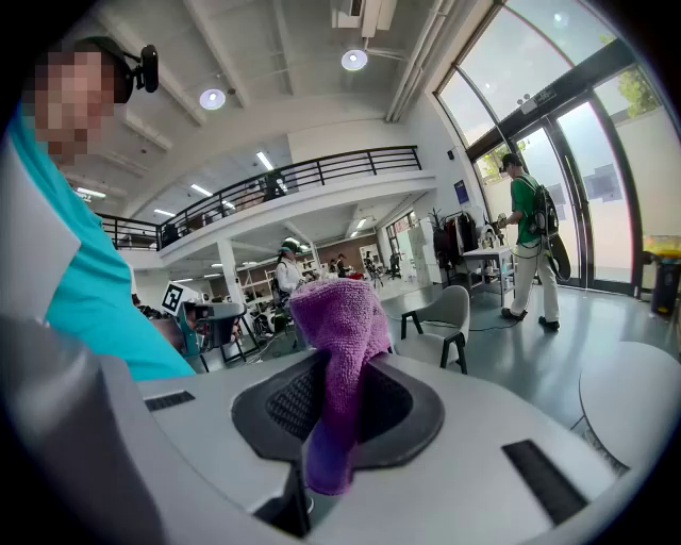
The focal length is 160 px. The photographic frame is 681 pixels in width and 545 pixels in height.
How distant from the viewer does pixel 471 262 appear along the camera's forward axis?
2.372 m

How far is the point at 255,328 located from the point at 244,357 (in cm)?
103.9

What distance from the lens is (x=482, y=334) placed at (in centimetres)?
138.6

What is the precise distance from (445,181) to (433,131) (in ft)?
4.068

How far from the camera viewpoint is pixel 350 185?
129.04 inches

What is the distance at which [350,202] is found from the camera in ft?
11.222

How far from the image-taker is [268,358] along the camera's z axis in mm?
2244

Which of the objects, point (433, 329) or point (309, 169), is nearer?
point (433, 329)

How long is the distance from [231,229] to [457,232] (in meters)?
4.892

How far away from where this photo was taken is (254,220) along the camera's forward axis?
3248 millimetres

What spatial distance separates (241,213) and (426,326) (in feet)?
13.558

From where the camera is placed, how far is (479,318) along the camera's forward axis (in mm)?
1676

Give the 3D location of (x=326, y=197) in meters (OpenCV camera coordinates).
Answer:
(-0.346, -1.607, 3.319)

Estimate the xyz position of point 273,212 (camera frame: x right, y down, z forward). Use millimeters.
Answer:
(-1494, -1287, 3261)

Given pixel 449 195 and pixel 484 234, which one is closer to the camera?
pixel 484 234

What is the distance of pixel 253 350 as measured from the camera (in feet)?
8.354

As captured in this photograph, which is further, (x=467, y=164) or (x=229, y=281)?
(x=229, y=281)
